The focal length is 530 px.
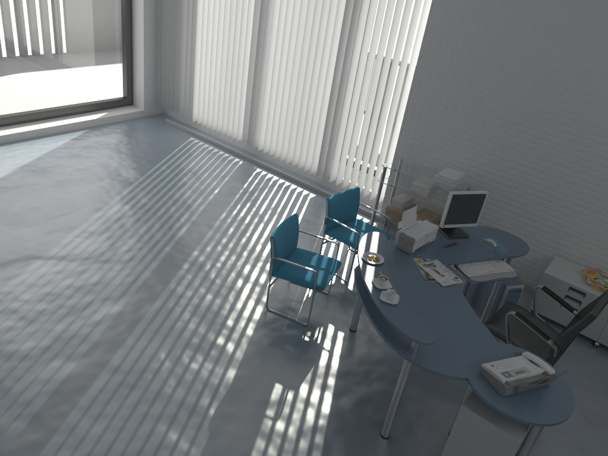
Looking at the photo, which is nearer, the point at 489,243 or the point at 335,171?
the point at 489,243

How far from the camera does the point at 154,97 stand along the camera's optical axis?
320 inches

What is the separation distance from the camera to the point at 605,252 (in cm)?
483

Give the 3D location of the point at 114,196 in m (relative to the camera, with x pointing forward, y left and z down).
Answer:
(5.80, 2.09, -0.35)

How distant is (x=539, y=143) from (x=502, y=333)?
6.49ft

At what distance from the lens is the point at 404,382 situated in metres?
3.23

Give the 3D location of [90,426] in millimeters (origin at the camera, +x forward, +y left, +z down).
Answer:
(3244, 1315, 1220)

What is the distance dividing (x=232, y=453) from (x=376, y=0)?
4.61 meters

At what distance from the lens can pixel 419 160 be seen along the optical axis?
18.6ft

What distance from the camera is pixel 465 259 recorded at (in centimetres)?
417

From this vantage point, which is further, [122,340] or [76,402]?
[122,340]

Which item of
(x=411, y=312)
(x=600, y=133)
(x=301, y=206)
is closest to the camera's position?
(x=411, y=312)

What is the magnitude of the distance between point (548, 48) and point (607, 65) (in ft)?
1.63

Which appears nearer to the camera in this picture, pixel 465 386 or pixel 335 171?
pixel 465 386

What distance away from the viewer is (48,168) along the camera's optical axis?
6.16 m

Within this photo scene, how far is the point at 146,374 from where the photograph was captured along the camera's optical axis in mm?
3660

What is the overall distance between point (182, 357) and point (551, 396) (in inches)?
96.4

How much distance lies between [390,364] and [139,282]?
2.22 m

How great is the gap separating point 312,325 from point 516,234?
2.37 meters

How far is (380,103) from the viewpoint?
5935 mm

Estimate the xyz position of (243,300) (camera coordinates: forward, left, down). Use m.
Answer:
(4.54, 0.52, 0.62)

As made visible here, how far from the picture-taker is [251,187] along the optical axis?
650 centimetres

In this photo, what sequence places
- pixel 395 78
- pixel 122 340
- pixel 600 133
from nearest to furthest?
pixel 122 340 → pixel 600 133 → pixel 395 78
